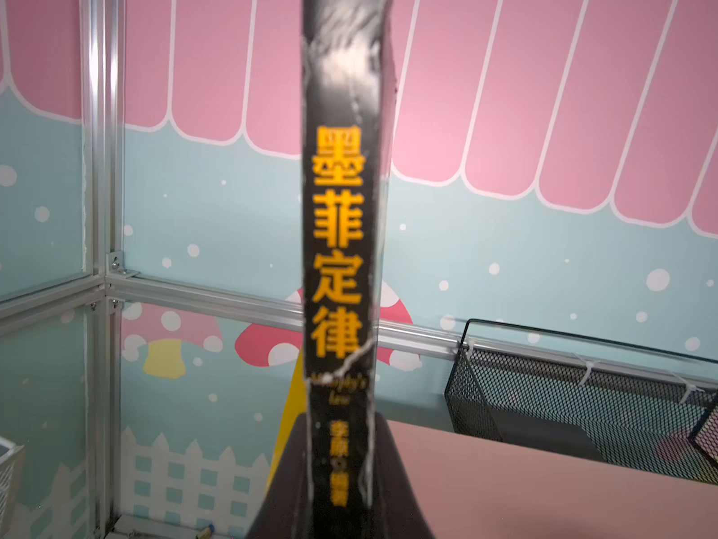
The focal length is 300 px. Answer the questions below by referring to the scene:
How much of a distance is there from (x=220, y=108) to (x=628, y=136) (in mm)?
560

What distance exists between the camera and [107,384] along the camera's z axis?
462 mm

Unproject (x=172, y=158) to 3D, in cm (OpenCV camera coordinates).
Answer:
(-27.2, -15.1, 41.5)

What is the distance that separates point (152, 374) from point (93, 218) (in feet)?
0.82

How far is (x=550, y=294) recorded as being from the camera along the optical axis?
472mm

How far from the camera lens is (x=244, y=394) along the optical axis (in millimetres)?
501

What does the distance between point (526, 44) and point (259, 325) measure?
1.730ft

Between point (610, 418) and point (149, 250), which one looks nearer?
point (149, 250)

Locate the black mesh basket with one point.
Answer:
(580,396)

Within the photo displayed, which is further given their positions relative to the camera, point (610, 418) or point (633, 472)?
point (610, 418)

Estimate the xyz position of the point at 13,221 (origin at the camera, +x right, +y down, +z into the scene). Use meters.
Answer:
(-0.389, -0.051, 0.311)

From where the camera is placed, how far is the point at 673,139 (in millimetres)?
427

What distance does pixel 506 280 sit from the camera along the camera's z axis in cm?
46.8

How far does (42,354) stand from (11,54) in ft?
1.07

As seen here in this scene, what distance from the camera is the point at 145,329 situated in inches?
18.48

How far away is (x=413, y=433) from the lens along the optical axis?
27.8cm

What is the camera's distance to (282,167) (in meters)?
0.42
